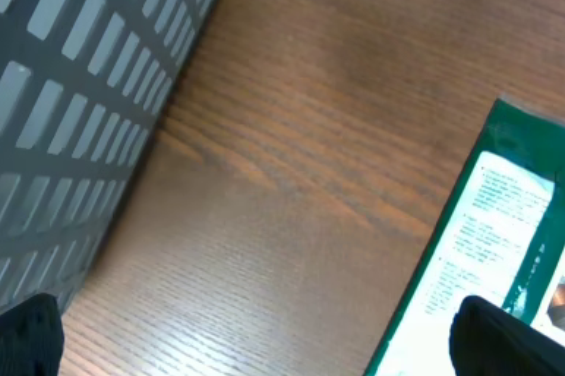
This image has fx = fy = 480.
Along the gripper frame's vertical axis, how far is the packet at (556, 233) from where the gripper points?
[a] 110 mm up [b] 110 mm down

[b] 110 mm down

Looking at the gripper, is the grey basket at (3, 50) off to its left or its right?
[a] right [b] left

[b] left

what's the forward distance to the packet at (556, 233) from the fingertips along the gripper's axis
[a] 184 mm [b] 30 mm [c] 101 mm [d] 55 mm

[a] 184 mm

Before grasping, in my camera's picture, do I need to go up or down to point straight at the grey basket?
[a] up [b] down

[a] up

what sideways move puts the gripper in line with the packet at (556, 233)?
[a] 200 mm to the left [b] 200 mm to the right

[b] 200 mm to the right

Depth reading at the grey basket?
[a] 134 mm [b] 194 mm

[a] 134 mm

